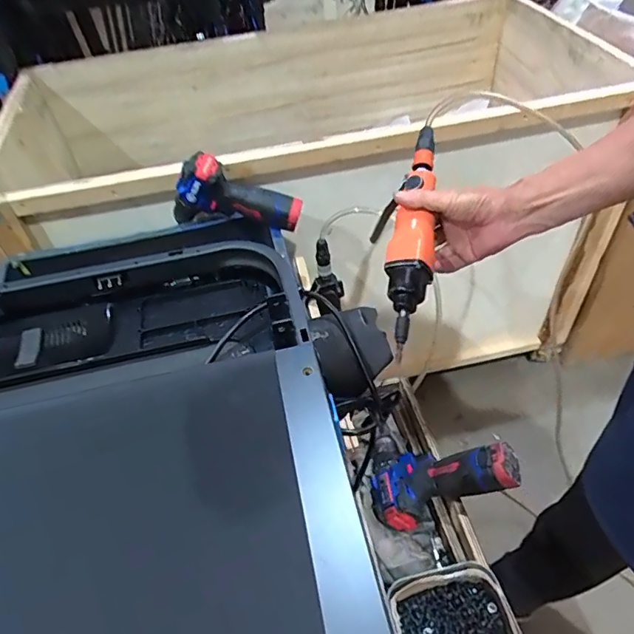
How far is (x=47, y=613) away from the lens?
454 mm

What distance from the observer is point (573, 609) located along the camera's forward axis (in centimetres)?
104.5

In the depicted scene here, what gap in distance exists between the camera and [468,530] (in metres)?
0.65

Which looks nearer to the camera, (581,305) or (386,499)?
(386,499)

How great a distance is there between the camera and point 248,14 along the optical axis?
4.561 feet

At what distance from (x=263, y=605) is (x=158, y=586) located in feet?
0.34

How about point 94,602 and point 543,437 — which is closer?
point 94,602

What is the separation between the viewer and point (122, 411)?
1.467 feet

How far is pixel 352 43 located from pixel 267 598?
135.6 centimetres

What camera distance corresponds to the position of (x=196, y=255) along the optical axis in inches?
22.55

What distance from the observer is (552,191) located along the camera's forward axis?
51.5 centimetres

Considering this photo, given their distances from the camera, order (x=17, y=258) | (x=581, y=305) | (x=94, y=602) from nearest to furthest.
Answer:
(x=94, y=602), (x=17, y=258), (x=581, y=305)

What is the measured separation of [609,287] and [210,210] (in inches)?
39.67

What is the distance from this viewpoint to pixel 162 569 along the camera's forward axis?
489mm

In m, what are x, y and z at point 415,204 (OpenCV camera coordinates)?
(0.111, -0.127, 0.564)

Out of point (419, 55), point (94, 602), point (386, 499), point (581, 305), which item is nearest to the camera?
point (94, 602)

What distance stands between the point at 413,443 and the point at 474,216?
0.37m

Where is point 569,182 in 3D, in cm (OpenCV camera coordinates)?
(25.5, -13.6, 50.8)

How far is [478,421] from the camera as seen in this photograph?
4.633 feet

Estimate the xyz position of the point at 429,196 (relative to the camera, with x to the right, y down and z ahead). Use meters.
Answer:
(0.128, -0.137, 0.567)

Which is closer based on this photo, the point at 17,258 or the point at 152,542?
the point at 152,542

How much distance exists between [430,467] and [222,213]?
0.53 meters

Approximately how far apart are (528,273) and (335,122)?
671mm
